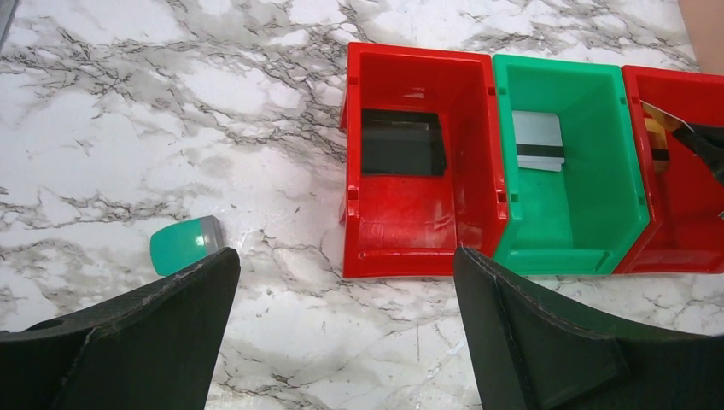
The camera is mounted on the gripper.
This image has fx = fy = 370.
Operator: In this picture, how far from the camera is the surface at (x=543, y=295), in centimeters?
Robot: 9.4
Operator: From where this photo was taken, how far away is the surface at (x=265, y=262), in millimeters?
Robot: 317
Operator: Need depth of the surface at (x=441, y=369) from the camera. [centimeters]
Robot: 31.9
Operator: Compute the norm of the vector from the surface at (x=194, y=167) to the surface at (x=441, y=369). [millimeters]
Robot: 280
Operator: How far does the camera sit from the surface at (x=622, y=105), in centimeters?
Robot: 31.1
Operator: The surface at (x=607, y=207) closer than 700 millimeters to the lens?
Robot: Yes.
